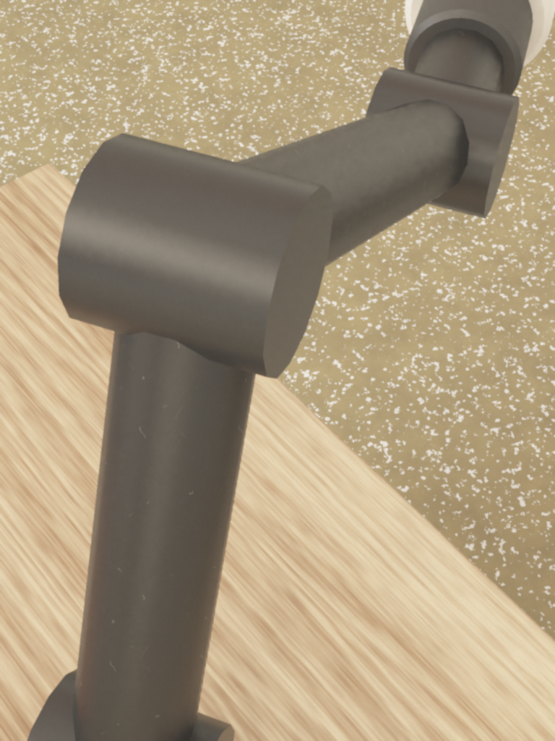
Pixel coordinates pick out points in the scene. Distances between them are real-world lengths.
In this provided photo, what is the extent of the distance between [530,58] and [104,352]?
289mm

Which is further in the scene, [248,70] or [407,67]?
[248,70]

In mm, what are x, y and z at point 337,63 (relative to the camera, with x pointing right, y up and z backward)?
(100, 507, -1965)

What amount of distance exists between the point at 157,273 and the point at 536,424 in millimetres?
1227

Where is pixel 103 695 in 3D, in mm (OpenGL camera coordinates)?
(-58, -108, -394)

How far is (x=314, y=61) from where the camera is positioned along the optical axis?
1.968 m

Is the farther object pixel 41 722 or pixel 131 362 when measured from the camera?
pixel 41 722

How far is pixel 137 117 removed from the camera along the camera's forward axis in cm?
187.1

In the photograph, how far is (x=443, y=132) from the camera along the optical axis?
0.500 m

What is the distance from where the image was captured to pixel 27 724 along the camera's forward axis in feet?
1.774

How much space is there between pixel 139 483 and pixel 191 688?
0.087 m

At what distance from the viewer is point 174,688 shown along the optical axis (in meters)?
0.394

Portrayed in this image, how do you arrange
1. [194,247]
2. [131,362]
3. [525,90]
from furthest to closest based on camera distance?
[525,90]
[131,362]
[194,247]

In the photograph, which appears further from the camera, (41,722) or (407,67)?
(407,67)

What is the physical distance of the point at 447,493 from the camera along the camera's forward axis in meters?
1.422

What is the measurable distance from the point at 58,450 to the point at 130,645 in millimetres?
270

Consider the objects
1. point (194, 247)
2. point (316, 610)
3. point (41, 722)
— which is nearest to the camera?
point (194, 247)

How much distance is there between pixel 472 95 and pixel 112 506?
0.276 metres

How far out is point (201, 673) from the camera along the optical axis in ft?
1.323

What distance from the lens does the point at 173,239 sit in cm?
31.7

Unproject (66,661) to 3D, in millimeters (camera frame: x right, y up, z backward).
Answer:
(-99, -137, -561)

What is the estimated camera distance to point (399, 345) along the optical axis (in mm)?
1572

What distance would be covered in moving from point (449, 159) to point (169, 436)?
214 mm
